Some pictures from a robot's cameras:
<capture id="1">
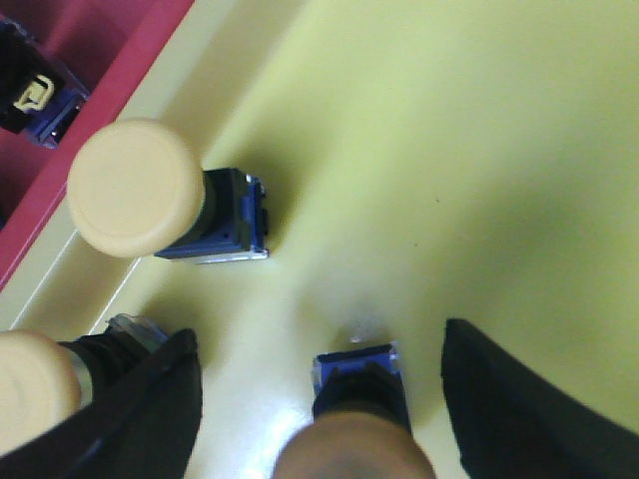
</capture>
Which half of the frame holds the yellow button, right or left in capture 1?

left

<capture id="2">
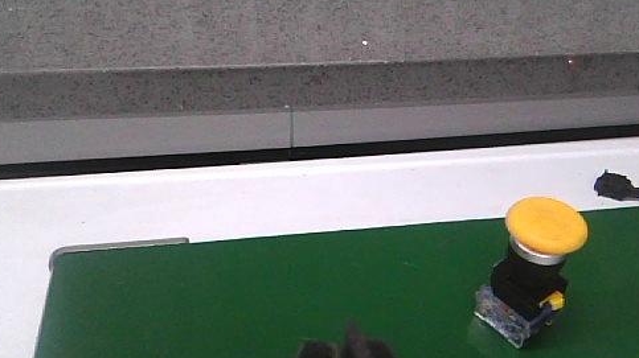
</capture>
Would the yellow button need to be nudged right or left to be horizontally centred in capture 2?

left

